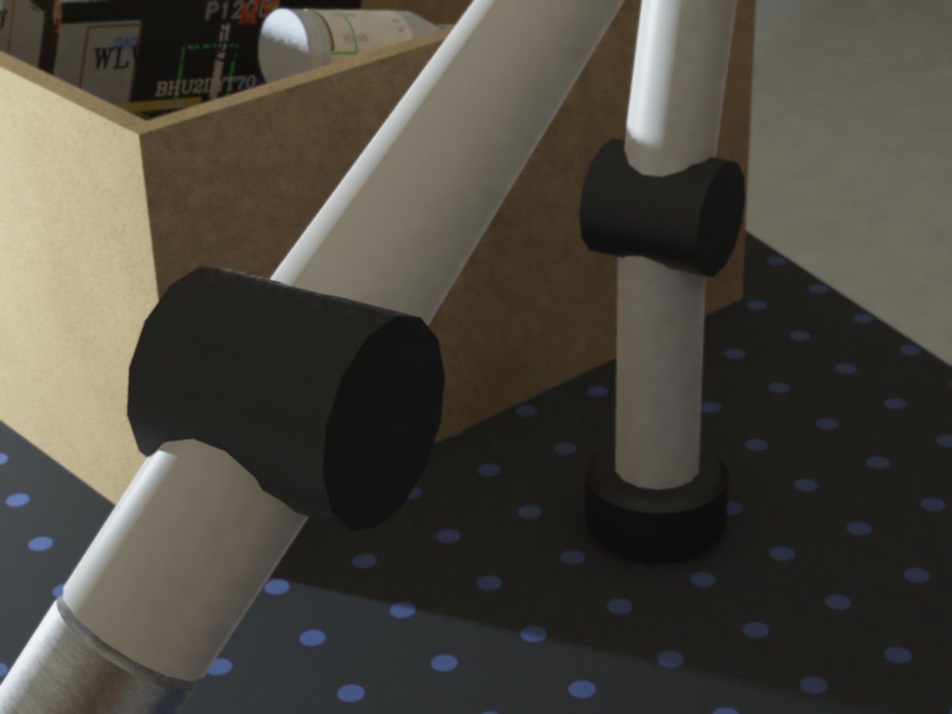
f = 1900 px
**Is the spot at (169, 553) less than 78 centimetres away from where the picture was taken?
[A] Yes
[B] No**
A

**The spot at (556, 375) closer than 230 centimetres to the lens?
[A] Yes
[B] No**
A

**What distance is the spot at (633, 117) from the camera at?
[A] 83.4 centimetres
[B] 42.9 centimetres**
A

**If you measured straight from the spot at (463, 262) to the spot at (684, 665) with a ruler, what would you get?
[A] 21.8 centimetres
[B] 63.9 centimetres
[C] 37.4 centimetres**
C

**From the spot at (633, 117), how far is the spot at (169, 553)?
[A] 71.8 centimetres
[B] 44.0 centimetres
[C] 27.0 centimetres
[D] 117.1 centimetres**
B

